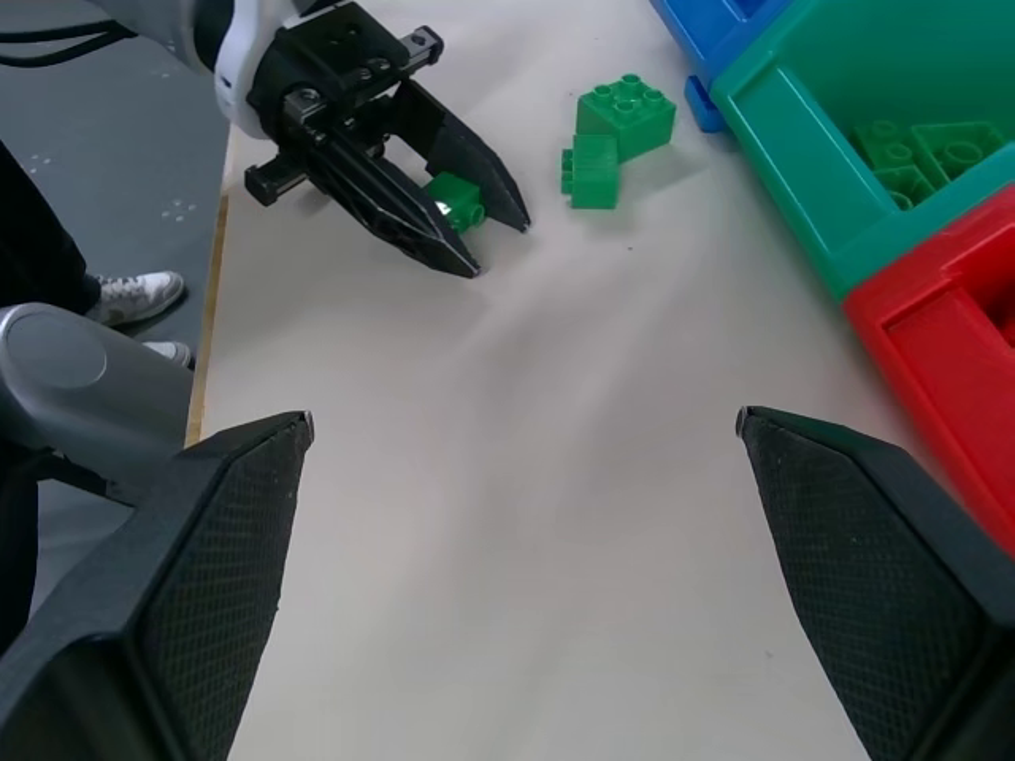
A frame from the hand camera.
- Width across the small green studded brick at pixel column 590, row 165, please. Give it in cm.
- Roughly 2.4 cm.
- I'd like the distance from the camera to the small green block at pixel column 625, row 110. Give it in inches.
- Roughly 10.8 in.
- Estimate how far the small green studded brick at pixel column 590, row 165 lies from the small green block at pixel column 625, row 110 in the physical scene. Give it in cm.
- Roughly 3.2 cm.
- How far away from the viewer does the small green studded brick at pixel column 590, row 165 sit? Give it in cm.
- Roughly 26.9 cm.
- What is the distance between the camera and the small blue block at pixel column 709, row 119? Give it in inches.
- Roughly 11.6 in.
